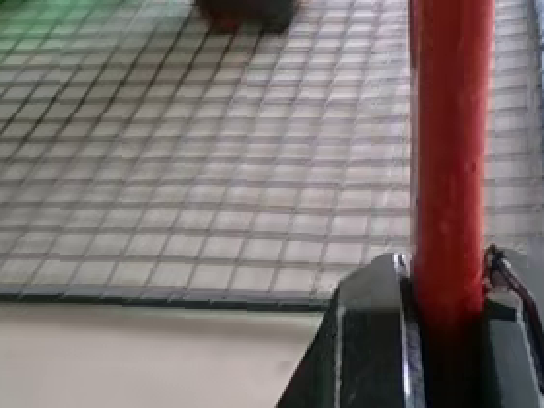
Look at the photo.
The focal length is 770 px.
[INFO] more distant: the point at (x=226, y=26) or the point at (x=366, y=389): The point at (x=226, y=26).
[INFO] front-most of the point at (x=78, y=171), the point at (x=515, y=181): The point at (x=515, y=181).
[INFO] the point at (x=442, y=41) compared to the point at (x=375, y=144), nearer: The point at (x=442, y=41).
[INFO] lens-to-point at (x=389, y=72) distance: 298 millimetres.
